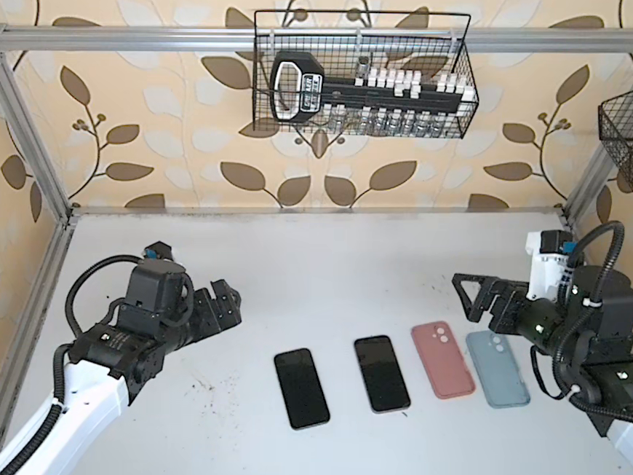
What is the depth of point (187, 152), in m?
1.143
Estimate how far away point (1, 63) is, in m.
0.975
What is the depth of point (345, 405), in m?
0.929
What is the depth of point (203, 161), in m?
1.158
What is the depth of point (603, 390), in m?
0.543
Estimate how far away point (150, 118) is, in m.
1.075
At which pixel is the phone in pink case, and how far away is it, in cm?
(385, 389), 94.7 cm
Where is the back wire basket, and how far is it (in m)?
(354, 72), 0.822 m
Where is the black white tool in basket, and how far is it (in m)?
(299, 89), 0.852 m
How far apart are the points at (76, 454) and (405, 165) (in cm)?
89.8
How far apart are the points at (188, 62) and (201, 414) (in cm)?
63.6
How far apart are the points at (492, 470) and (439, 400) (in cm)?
14.8
